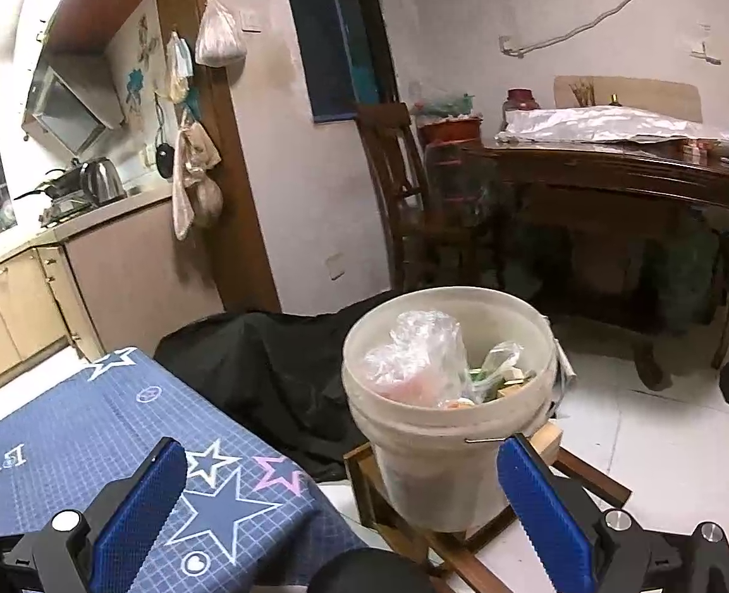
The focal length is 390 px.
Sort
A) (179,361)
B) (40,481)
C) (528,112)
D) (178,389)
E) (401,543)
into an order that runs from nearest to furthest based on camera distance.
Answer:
(40,481), (178,389), (401,543), (179,361), (528,112)

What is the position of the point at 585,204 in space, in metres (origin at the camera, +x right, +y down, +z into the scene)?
(0.521, -0.222, 0.792)

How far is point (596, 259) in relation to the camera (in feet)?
3.643

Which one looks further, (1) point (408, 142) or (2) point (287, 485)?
(1) point (408, 142)

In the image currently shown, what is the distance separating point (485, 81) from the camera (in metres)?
1.713

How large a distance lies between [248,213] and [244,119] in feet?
1.006

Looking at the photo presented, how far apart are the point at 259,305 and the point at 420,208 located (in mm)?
930

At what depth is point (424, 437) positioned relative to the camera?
341 mm

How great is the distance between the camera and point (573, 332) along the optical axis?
4.350 feet

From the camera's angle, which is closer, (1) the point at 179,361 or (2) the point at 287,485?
(2) the point at 287,485

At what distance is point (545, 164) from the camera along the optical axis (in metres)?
0.741

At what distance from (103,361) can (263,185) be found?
76.3cm

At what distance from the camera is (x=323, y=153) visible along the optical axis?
1.388m

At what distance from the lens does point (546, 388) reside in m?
0.357

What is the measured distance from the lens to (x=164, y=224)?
1198 mm

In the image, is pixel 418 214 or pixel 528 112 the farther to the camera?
pixel 418 214

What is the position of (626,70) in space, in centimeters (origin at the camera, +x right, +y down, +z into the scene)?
(119.7, -104.1, 124.0)

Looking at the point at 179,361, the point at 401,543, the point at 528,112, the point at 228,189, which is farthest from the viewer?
the point at 528,112

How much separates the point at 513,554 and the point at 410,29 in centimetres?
230.2

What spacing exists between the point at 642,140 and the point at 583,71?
2.836 ft

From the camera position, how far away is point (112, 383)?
54.1cm

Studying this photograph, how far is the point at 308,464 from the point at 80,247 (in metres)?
0.964

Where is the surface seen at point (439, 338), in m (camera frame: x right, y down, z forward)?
(0.082, 0.045, 0.415)
